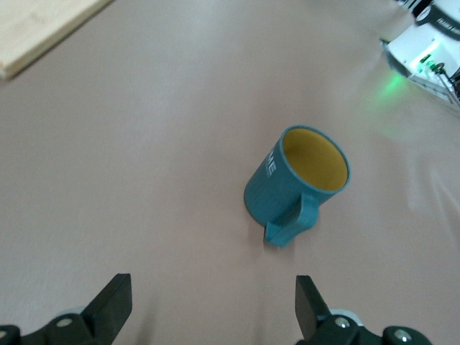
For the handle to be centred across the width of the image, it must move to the left.
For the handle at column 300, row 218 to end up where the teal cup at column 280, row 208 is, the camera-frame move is 1.2 centimetres left, 0.6 centimetres up and 3.2 centimetres forward.
